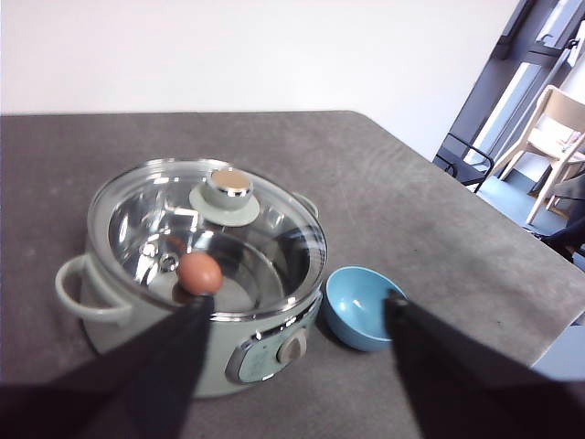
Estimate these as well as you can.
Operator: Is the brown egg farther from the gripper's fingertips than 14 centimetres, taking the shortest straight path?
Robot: yep
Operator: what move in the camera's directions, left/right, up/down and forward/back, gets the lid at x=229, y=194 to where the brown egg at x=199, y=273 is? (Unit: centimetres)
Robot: 4.7 centimetres left, 8.4 centimetres down, 7.6 centimetres forward
